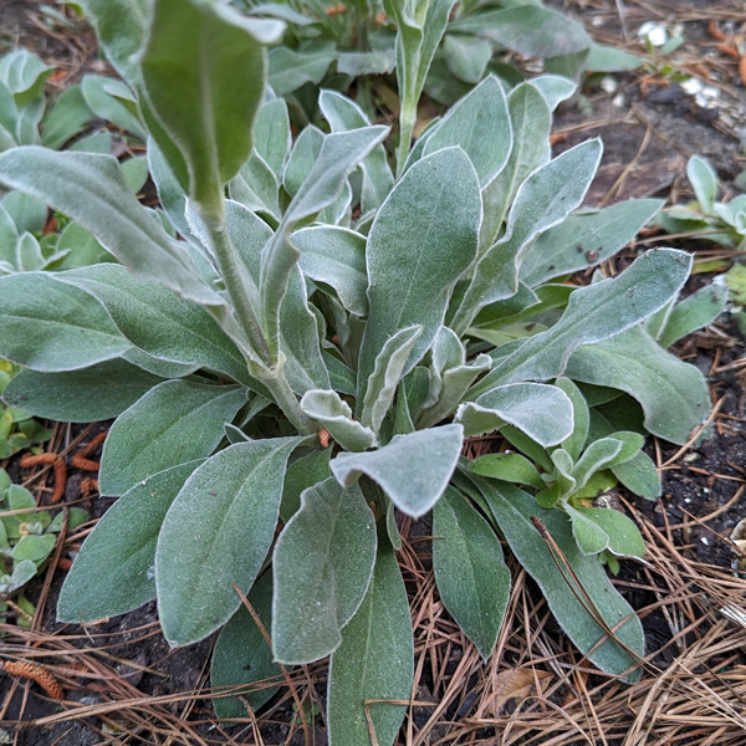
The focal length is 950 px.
When the fuzzy leaf near x=418, y=253 and the green stem near x=250, y=320 are compared by camera distance, the farther is the fuzzy leaf.
The depth of the silver-green leaf near x=218, y=537 is 14.0 inches.
The estimated width of the fuzzy leaf near x=418, y=253 is 1.7 inches.
The estimated width of the silver-green leaf near x=218, y=537 is 1.5 inches.
A straight line from the green stem near x=250, y=320 to the silver-green leaf near x=218, y=537 would be 3.2 inches long.
